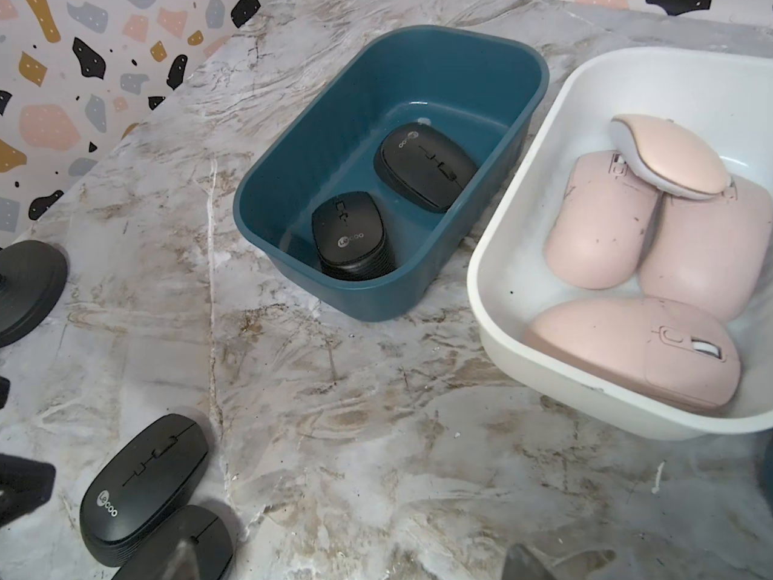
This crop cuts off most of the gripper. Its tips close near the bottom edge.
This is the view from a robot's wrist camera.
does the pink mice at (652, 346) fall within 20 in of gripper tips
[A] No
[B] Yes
[B]
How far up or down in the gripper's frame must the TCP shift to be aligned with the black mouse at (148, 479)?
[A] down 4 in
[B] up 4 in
[A]
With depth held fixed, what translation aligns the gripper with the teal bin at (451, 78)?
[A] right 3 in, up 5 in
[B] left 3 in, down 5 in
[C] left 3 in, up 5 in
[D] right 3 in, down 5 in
[A]
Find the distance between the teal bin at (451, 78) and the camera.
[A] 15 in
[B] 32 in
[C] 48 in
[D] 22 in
[A]
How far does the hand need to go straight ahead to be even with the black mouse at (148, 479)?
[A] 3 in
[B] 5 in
[B]
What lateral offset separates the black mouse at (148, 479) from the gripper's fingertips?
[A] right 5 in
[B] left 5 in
[B]
